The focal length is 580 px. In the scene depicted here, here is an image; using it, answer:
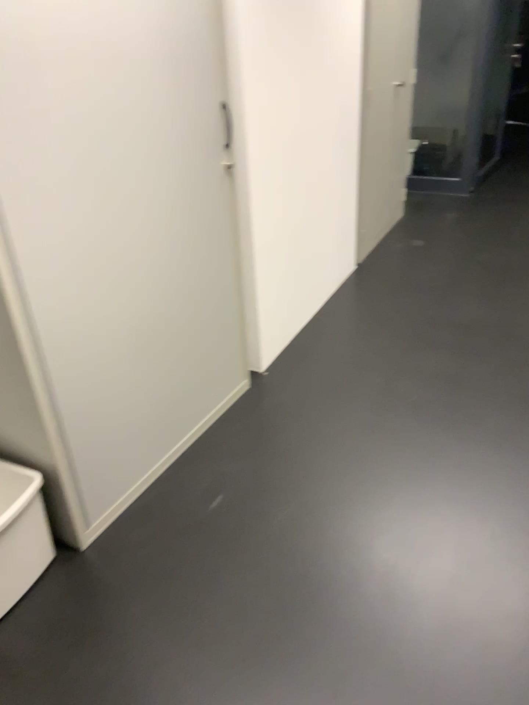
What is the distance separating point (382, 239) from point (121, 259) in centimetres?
271

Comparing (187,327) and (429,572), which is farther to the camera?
(187,327)

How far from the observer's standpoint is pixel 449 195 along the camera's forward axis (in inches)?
188

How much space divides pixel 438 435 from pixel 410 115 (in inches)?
129

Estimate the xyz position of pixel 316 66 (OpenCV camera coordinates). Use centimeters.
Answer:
(25, -132, 274)

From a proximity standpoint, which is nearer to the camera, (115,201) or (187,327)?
(115,201)

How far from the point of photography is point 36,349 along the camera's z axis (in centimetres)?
149

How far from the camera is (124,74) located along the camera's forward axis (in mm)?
1545

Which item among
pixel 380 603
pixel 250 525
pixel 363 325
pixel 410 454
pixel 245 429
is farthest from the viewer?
pixel 363 325

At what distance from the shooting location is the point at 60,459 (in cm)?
164

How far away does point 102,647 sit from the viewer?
1511mm

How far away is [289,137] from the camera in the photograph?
2.59 m

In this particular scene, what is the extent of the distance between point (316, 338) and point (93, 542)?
147 centimetres

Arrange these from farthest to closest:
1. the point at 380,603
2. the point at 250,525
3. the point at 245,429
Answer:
the point at 245,429
the point at 250,525
the point at 380,603

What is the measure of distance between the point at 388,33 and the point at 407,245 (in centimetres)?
132

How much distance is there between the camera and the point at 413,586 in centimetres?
162

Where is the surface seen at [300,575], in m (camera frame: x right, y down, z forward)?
(0.11, 0.66, 1.67)

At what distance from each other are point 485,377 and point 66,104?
76.3 inches

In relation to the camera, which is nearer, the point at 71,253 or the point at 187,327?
the point at 71,253

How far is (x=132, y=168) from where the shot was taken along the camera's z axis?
1644 millimetres

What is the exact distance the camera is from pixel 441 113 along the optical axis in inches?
179

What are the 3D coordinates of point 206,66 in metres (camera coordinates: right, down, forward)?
(-0.19, -0.92, 1.91)

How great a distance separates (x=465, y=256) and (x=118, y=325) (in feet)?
8.61
